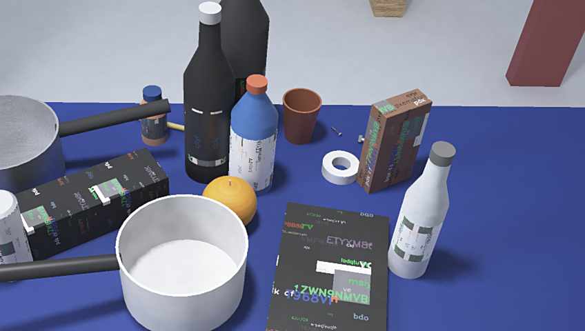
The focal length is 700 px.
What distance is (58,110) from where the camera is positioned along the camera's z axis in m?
1.210

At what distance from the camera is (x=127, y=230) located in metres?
0.933

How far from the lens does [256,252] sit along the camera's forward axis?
1026 mm

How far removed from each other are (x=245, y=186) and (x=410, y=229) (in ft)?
0.812

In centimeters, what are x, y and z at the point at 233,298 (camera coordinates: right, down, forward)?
(-7.8, 17.6, 91.8)

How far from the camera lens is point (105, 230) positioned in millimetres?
1017

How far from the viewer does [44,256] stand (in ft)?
3.202

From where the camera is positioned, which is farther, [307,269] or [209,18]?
[307,269]

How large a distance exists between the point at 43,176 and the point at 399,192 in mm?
556

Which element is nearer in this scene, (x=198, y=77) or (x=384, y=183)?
(x=198, y=77)

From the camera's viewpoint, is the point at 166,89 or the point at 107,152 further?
the point at 166,89

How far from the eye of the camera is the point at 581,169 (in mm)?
1224

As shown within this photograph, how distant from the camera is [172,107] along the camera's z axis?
1244 millimetres

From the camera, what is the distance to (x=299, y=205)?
107.8 centimetres

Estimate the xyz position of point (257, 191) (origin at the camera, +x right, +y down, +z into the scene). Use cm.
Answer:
(-5.5, 4.1, 109.6)

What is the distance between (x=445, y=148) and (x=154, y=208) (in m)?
0.399

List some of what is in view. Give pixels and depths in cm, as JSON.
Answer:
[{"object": "box", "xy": [392, 140], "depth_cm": 106.6}, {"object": "cup", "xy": [298, 121], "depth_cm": 115.5}, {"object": "bottle", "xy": [207, 101], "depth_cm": 99.8}]

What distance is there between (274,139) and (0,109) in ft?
1.442
